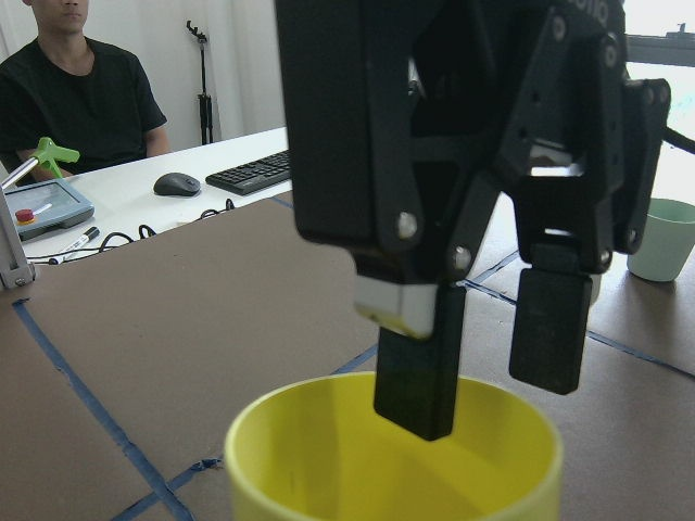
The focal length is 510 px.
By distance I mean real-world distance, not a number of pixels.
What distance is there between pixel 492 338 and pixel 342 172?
44.0 cm

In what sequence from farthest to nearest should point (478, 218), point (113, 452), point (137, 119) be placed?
point (137, 119) > point (113, 452) > point (478, 218)

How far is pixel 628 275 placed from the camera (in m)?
0.617

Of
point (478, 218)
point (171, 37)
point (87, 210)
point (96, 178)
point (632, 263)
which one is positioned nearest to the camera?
point (478, 218)

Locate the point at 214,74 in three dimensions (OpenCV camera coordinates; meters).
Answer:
(-0.675, -0.957, 2.555)

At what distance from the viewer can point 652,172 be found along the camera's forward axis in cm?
17.3

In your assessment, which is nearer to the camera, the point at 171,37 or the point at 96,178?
the point at 96,178

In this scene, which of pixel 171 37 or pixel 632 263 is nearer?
pixel 632 263

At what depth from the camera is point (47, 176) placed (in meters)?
1.184

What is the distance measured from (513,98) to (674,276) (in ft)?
1.931

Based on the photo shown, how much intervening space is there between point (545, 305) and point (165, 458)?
0.323 metres

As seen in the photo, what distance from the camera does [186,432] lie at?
40.8 centimetres

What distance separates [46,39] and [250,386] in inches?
56.26

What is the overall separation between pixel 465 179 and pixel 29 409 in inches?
17.97

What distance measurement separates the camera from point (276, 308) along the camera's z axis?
0.564 meters

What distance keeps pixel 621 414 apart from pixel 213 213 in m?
0.673

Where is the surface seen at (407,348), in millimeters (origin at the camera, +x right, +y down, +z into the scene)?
(17, 24, 140)

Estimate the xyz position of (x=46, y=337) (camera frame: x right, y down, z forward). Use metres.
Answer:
(-0.312, 0.076, 0.521)

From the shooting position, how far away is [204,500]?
0.353 metres

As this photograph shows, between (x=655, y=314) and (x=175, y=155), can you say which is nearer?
(x=655, y=314)

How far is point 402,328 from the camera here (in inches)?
5.22

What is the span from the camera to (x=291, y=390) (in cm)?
14.4

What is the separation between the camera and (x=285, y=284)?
23.93 inches
